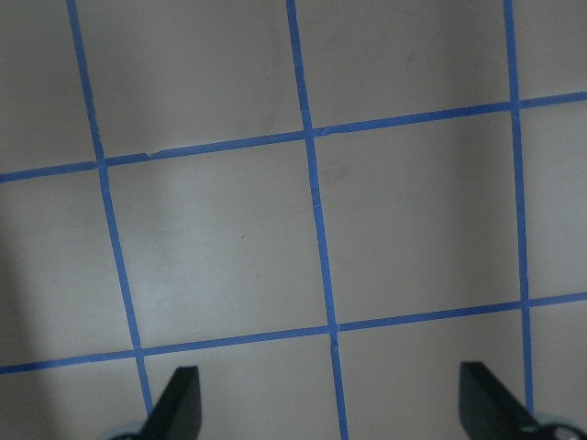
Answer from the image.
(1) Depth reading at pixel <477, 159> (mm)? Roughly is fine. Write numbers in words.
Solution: four hundred ninety-six millimetres
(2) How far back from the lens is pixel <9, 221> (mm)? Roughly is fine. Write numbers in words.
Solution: five hundred thirteen millimetres
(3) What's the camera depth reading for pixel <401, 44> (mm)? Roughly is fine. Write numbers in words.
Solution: four hundred seventy-seven millimetres
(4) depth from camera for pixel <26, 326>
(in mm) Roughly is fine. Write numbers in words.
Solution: five hundred thirty-four millimetres
